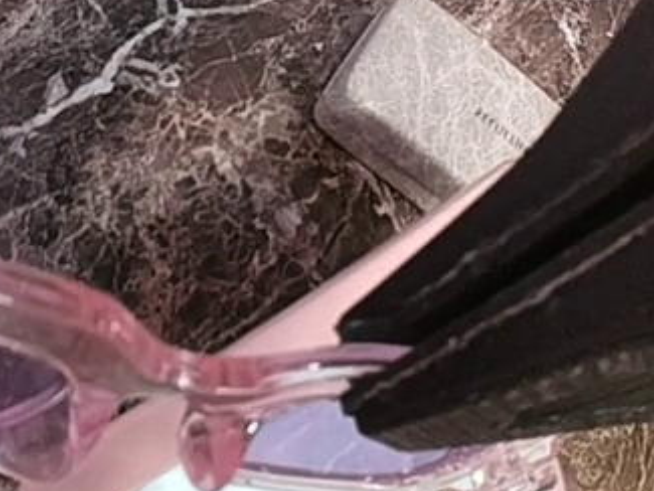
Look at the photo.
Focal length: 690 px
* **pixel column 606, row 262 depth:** 60 mm
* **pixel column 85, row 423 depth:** 68 mm
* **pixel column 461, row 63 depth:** 261 mm
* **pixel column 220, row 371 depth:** 76 mm
